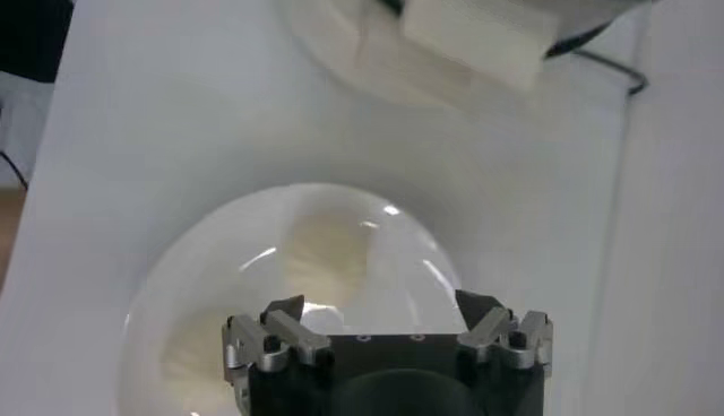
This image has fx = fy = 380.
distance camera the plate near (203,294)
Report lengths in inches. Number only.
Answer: 12.4
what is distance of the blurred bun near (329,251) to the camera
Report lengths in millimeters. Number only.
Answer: 351
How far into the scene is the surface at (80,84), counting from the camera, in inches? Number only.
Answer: 11.8
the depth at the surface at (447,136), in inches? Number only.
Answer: 15.9
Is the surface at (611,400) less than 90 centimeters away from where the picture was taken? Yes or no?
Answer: yes
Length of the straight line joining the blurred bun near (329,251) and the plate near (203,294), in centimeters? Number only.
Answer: 11.4
